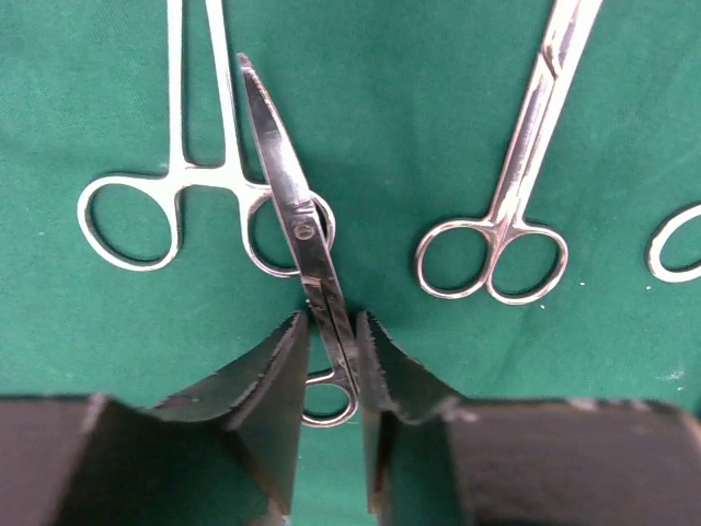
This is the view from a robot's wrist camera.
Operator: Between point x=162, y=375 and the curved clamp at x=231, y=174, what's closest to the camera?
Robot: The curved clamp at x=231, y=174
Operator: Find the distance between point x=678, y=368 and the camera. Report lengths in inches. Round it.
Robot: About 6 inches
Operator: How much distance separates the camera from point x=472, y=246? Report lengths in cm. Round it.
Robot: About 13 centimetres
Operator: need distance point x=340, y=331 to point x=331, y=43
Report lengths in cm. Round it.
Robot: About 9 centimetres
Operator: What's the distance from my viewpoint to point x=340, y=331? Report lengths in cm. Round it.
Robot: About 14 centimetres
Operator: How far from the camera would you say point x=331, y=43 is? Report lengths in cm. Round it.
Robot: About 10 centimetres
